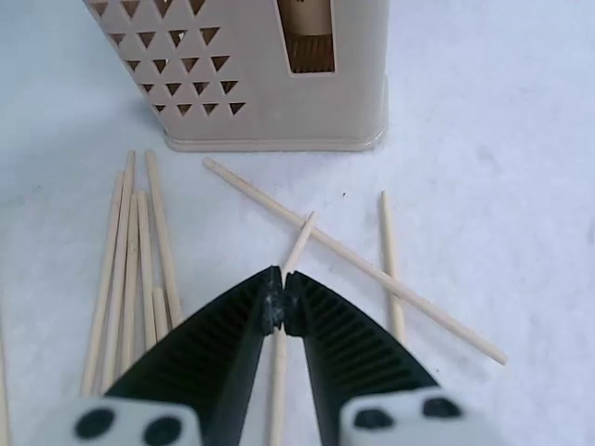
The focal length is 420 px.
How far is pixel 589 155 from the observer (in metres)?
0.231

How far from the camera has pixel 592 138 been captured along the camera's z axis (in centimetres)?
23.6

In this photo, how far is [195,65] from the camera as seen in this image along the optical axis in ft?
0.708

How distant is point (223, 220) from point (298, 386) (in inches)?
4.06

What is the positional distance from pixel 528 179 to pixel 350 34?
0.125 m

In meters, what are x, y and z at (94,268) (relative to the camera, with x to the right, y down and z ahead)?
(-0.114, 0.030, 0.245)

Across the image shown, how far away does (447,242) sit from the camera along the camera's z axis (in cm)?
21.9

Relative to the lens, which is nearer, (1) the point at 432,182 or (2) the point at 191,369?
(2) the point at 191,369

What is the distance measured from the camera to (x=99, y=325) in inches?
8.79

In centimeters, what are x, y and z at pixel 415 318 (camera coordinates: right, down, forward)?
(5.9, 4.8, 20.2)

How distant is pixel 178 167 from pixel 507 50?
0.754 feet

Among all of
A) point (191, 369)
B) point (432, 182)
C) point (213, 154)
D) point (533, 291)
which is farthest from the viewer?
point (213, 154)

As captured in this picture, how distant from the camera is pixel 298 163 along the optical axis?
10.30 inches

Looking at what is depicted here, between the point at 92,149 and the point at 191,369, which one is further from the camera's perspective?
the point at 92,149

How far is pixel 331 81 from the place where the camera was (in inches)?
8.46

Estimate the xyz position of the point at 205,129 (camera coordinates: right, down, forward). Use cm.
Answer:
(-5.3, -5.4, 26.1)

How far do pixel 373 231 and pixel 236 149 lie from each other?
10.4 centimetres

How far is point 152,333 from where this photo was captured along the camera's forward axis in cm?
21.6

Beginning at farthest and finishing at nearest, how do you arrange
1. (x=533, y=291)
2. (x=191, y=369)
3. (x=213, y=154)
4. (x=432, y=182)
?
(x=213, y=154) > (x=432, y=182) > (x=533, y=291) > (x=191, y=369)

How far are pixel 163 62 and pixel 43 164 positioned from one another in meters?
0.140

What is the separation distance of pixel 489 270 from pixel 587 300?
0.042 meters

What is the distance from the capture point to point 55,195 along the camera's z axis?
11.14 inches

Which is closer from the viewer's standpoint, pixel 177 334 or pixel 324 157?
pixel 177 334
